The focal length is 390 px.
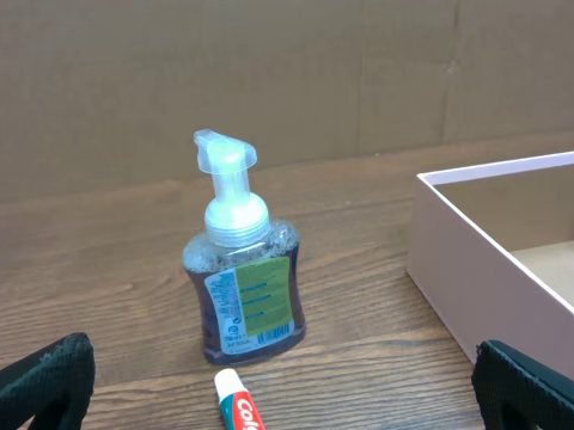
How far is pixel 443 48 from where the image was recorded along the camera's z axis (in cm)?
57.7

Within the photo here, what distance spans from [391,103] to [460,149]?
0.140 metres

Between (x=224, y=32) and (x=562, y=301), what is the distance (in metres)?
0.492

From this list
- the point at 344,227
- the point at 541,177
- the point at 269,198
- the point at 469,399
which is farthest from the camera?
the point at 269,198

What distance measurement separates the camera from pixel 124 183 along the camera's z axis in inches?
23.75

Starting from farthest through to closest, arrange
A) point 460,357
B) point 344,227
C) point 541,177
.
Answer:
1. point 344,227
2. point 541,177
3. point 460,357

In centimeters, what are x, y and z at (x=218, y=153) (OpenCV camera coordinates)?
(-4.2, -3.7, 23.6)

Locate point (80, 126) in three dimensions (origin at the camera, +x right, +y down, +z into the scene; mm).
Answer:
(-294, -127, 551)

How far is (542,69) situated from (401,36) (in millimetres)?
254

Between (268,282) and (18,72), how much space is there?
47.7cm

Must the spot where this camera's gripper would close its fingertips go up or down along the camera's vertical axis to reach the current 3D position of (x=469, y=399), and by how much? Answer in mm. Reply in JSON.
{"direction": "down", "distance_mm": 91}

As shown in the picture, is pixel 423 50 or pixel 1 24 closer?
pixel 1 24

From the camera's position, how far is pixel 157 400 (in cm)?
27.6

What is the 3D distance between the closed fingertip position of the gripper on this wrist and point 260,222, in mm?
163

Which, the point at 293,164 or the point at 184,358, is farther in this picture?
the point at 293,164

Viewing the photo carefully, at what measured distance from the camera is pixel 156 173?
604 millimetres

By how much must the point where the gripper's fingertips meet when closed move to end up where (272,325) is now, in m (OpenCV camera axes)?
(-0.010, 0.048, 0.192)

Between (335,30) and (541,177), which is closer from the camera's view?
(541,177)

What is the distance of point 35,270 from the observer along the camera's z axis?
42.8 centimetres

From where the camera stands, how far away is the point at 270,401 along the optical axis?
26.9 centimetres

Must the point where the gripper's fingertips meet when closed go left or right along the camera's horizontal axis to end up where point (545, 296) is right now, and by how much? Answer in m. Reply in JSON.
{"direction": "right", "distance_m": 0.134}

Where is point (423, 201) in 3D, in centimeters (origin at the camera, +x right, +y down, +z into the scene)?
(11.4, -1.1, 32.2)

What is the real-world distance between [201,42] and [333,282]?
369 mm

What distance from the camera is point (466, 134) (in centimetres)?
65.5

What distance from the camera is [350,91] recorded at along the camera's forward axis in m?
0.588

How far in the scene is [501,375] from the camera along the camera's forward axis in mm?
83

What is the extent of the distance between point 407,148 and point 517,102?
0.197m
